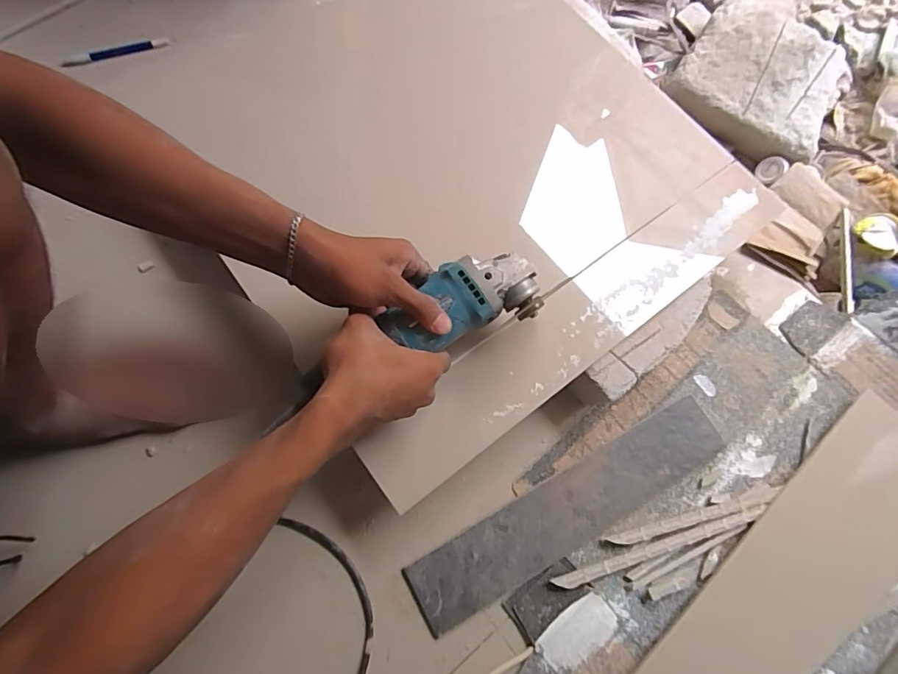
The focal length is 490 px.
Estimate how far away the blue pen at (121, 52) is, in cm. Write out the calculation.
Edges: (60, 64), (169, 40)
Physical size parallel to the image plane ≈ 16.3 cm
Size in pixels = √((169 − 60)² + (64 − 40)²) = 112 px
Distance = focal length × physical size ÷ size in pixels = 490 × 16.3 ÷ 112 = 71.3 cm
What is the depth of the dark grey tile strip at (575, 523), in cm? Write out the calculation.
Edges: (418, 604), (712, 423)
Physical size parallel to the image plane ≈ 38.4 cm
Size in pixels = √((712 − 418)² + (604 − 423)²) = 345 px
Distance = focal length × physical size ÷ size in pixels = 490 × 38.4 ÷ 345 = 54.5 cm
